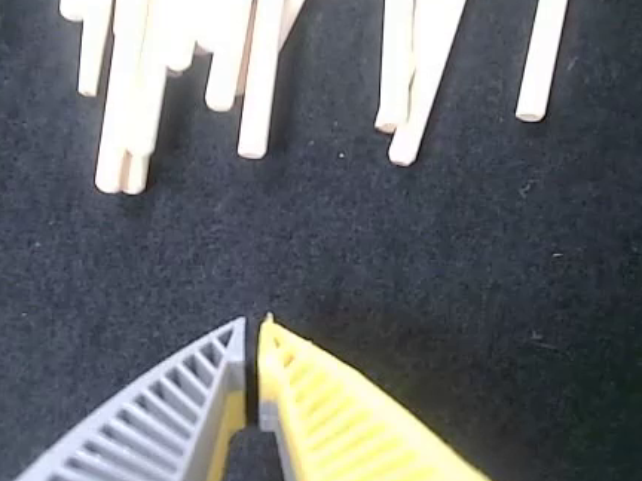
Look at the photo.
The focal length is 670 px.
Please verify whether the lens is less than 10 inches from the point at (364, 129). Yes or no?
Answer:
yes
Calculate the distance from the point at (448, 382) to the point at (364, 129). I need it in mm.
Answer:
57 millimetres
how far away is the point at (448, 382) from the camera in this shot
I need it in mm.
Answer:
143 millimetres
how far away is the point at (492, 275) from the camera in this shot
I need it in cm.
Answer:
14.5 centimetres
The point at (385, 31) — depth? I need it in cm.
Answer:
15.1 centimetres
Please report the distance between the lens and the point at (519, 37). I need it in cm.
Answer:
15.2 centimetres
